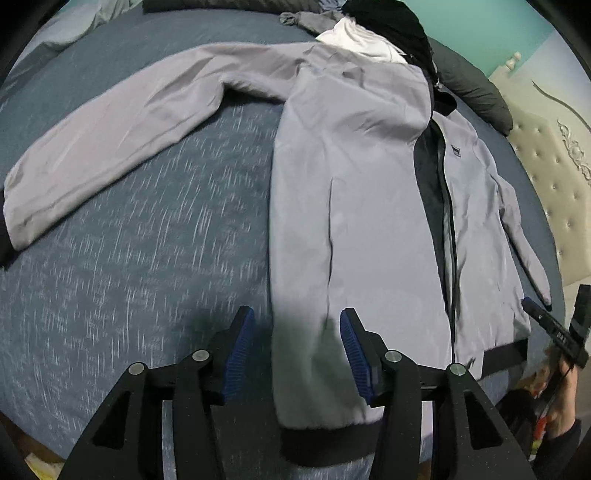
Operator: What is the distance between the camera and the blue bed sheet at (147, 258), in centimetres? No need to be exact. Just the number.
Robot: 14
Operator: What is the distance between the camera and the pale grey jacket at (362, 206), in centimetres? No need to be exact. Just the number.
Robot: 22
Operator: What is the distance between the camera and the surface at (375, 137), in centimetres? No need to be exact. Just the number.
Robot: 26
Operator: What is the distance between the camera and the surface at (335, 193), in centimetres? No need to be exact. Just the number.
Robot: 21
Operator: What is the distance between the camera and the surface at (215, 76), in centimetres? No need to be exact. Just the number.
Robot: 19
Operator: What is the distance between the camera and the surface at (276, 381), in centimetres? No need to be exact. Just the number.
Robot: 14
